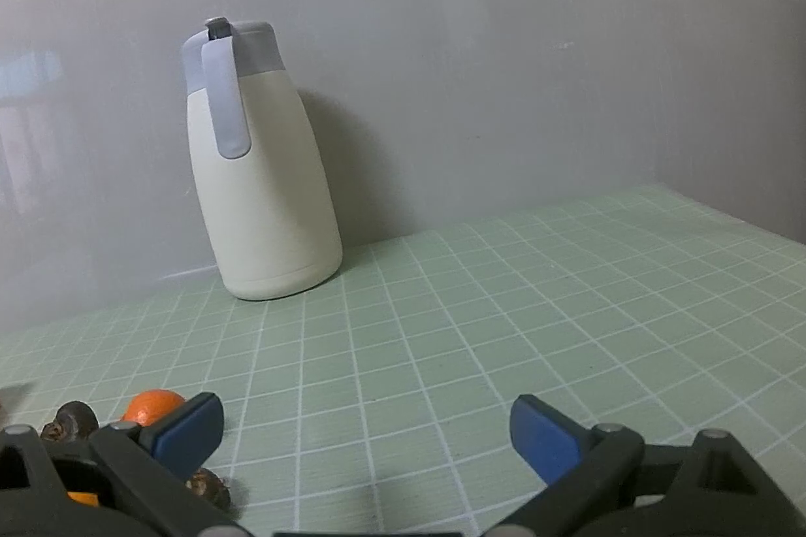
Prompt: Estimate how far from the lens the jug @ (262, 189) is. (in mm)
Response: 425 mm.

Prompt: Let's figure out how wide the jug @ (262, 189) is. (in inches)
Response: 5 in.

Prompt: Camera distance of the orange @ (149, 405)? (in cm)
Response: 24 cm.

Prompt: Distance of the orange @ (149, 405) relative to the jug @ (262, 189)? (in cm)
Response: 24 cm.

